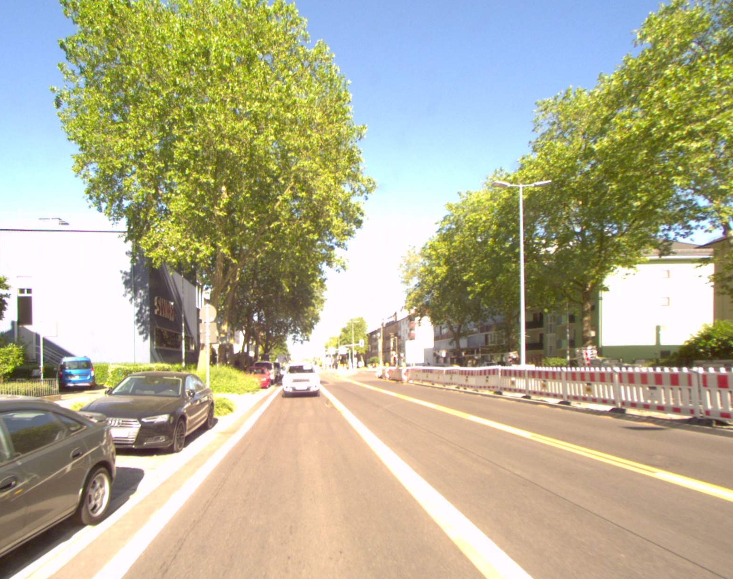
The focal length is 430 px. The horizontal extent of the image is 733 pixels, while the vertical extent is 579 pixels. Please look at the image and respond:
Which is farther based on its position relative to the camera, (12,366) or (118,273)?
(118,273)

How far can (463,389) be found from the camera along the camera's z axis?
21717mm

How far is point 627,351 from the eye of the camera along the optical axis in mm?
47283

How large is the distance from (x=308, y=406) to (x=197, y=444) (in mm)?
7719

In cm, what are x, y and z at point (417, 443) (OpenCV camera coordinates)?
(102, 311, 859)

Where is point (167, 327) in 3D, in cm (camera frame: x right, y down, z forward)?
(-1809, 317, 3651)

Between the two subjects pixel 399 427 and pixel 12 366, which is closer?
pixel 399 427

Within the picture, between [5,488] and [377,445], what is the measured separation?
262 inches

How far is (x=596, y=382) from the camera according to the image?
12116mm

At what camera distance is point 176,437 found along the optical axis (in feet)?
22.6

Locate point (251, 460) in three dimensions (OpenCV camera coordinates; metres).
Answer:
(-2.05, 3.02, 7.03)

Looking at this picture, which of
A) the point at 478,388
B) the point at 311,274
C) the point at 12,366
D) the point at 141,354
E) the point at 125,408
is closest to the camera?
the point at 125,408

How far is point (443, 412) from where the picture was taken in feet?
45.1

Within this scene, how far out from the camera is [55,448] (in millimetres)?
3275

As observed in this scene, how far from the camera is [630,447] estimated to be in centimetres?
814

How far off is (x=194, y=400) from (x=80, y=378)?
1540 cm

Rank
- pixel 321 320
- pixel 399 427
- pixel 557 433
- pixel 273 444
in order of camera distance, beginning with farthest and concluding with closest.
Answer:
pixel 321 320 → pixel 399 427 → pixel 557 433 → pixel 273 444

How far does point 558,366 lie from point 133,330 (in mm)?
34776

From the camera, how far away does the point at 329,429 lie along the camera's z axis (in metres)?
10.5

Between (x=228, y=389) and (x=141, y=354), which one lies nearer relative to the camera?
(x=228, y=389)

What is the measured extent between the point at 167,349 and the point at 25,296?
38.1 ft

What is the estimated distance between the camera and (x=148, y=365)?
27525 millimetres

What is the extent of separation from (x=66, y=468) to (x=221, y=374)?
19457mm
